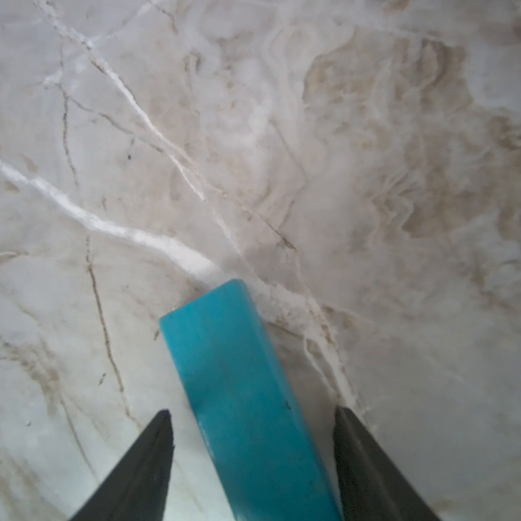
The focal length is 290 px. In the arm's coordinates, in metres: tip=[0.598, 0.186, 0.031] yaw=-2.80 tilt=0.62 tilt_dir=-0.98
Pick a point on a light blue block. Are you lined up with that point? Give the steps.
Light blue block: at (250, 420)
Going straight down, the gripper lands at: (256, 425)
Offset right in the image ≈ 0.000 m
Offset up in the image ≈ 0.005 m
Image right, in the arm's axes = (cos(yaw), sin(yaw)) = (cos(-2.80), sin(-2.80)) = (-0.942, -0.335)
Image up, in the arm's axes = (-sin(yaw), cos(yaw)) = (0.335, -0.942)
Move = offset right × image right + offset up × image up = 0.000 × (-0.942, -0.335) + 0.005 × (0.335, -0.942) = (0.002, -0.005) m
Target = tip + move = (0.598, 0.186) + (0.002, -0.005) = (0.600, 0.181) m
Distance to move = √(0.002² + (-0.005)²) = 0.005 m
Lined up (within 0.02 m)? 0.005 < 0.02, so yes
